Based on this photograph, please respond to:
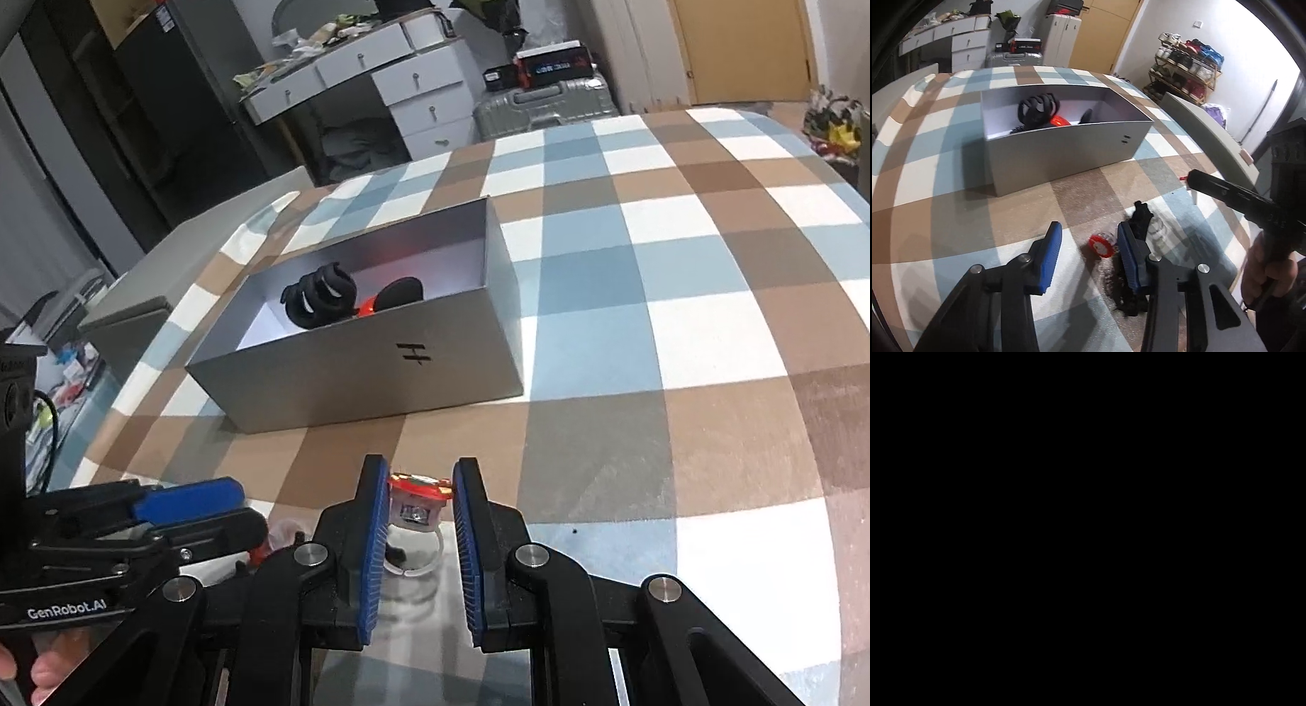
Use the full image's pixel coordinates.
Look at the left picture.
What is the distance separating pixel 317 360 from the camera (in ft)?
0.674

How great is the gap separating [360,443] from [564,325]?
12.6 cm

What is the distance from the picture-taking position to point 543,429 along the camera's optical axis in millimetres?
188

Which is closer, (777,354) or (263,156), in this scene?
(777,354)

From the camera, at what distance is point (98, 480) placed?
29.5cm

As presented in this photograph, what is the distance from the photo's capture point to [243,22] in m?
1.654

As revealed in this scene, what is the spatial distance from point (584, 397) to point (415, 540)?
0.320 ft

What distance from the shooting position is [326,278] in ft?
0.829

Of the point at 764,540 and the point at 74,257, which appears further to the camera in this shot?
the point at 74,257

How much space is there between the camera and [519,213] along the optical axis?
349 millimetres

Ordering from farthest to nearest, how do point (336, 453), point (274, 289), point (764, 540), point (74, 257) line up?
1. point (74, 257)
2. point (274, 289)
3. point (336, 453)
4. point (764, 540)

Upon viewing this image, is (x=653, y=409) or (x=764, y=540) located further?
(x=653, y=409)

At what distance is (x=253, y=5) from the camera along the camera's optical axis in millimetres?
1589

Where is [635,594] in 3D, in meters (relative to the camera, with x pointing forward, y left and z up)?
(0.068, -0.039, -0.046)

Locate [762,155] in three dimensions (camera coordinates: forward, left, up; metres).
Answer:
(0.288, -0.303, 0.183)

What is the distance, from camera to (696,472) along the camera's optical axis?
0.471 ft

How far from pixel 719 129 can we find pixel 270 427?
507 mm

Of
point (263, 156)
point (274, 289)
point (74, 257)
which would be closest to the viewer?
point (274, 289)

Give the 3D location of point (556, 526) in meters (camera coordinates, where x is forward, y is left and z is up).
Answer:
(0.153, -0.046, -0.065)

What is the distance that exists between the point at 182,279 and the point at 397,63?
54.91 inches

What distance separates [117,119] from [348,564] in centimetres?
286.7

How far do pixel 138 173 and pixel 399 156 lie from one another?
5.321 ft

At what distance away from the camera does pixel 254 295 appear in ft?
0.964
